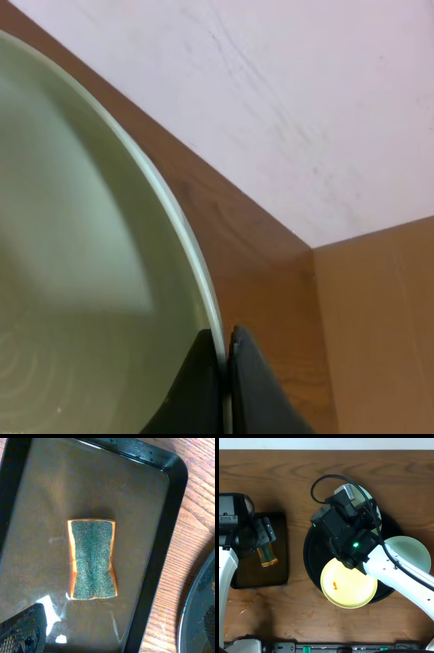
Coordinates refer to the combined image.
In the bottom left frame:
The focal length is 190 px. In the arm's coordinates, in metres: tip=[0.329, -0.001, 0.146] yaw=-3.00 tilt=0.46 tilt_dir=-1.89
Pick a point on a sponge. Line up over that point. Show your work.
Sponge: pixel (92, 559)
Spot straight below the gripper: (100, 568)
Offset right in the picture ~ -0.009 m
Offset up in the picture ~ 0.012 m
Picture right, in the arm's axes = (cos(yaw), sin(yaw)) = (cos(-3.00), sin(-3.00)) = (-0.990, -0.141)
Picture up, in the arm's axes = (-sin(yaw), cos(yaw)) = (0.141, -0.990)
Move = offset right * picture right + offset up * picture up = -0.009 * (-0.990, -0.141) + 0.012 * (0.141, -0.990) = (0.011, -0.011) m
New position = tip + move = (0.329, -0.001) + (0.011, -0.011) = (0.340, -0.012) m
Length of the move = sqrt(0.011**2 + (-0.011)**2) = 0.016 m
Already lined up (within 0.02 m)? 0.016 < 0.02, so yes
